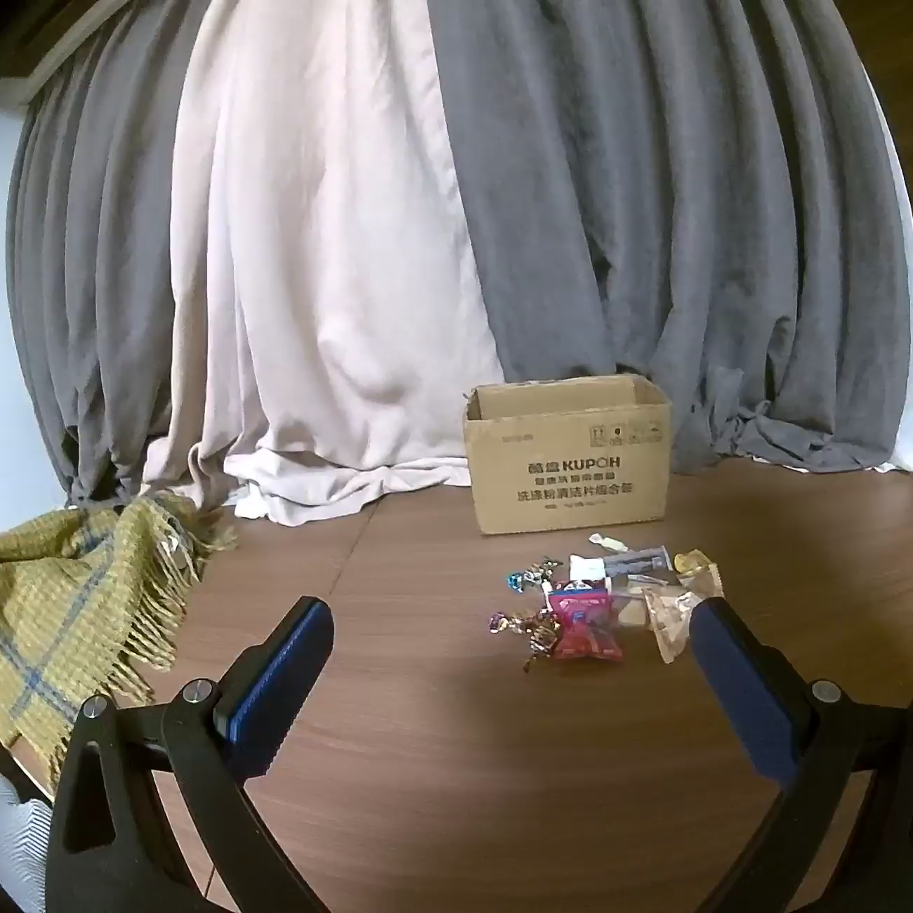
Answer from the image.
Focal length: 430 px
Find a pink packet and give the pixel. Not visible? Then just say "skip". -> (583, 626)
Point to the cardboard box, then give the depth in inches. Not visible? Then just say "skip". -> (569, 457), 18in
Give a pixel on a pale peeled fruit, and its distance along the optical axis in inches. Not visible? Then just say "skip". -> skip
